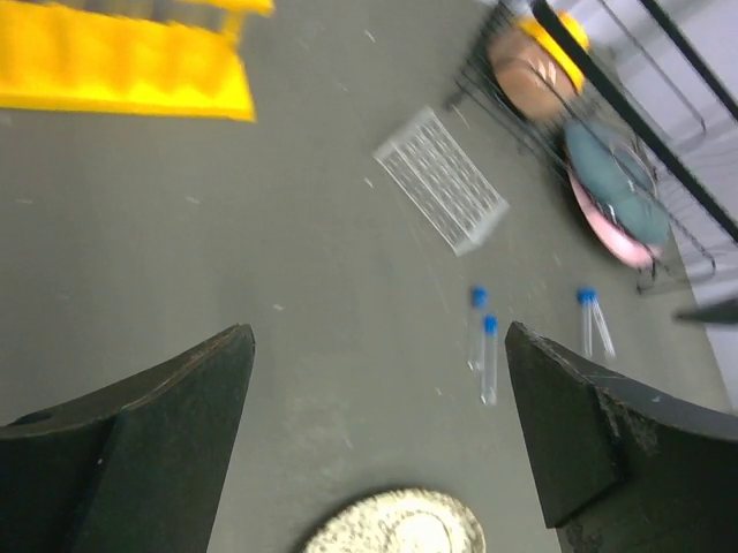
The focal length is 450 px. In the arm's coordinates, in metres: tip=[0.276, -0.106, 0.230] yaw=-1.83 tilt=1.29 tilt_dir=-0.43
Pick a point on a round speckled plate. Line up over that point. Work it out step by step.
Round speckled plate: at (404, 521)
Going straight down, the gripper lands at: (229, 398)
Gap right in the picture ≈ 0.148 m
Gap up in the picture ≈ -0.087 m
Picture right, in the arm's axes = (cos(yaw), sin(yaw)) = (cos(-1.83), sin(-1.83)) = (-0.256, -0.967)
Picture up, in the arm's axes = (-sin(yaw), cos(yaw)) = (0.967, -0.256)
Move = gap right × picture right + gap up × picture up = 0.148 × (-0.256, -0.967) + (-0.087) × (0.967, -0.256) = (-0.122, -0.121) m
Target = tip + move = (0.276, -0.106) + (-0.122, -0.121) = (0.154, -0.227) m
Distance to move = √((-0.122)² + (-0.121)²) = 0.172 m
Lined up before moving (within 0.02 m)? 0.172 ≥ 0.02, so no
